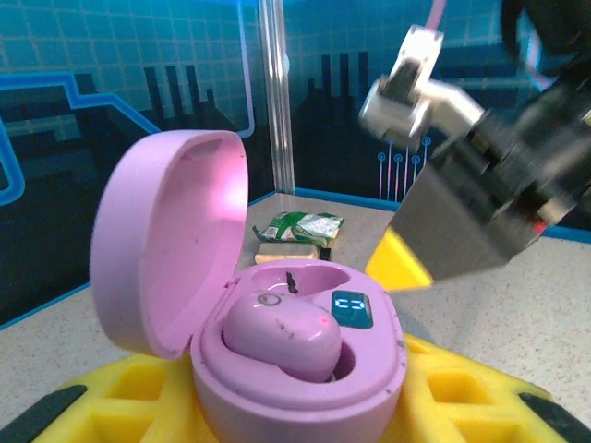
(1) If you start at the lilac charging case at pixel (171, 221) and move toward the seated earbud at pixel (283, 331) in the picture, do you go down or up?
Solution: down
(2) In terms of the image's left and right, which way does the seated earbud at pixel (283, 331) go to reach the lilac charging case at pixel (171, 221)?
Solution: left
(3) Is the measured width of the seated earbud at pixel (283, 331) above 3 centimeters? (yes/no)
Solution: no
